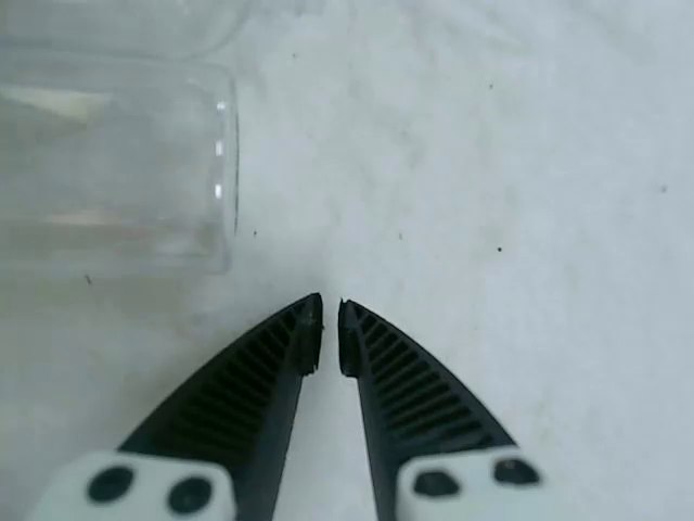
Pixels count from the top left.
| the spot at pixel 435,98 range from camera | 0.14 meters. |
| the spot at pixel 596,347 camera distance | 0.15 meters. |
| the spot at pixel 576,313 depth value | 0.14 meters. |
| the spot at pixel 554,421 camera distance | 0.14 meters. |
| sensor-to-spot at pixel 485,117 distance | 0.14 meters. |
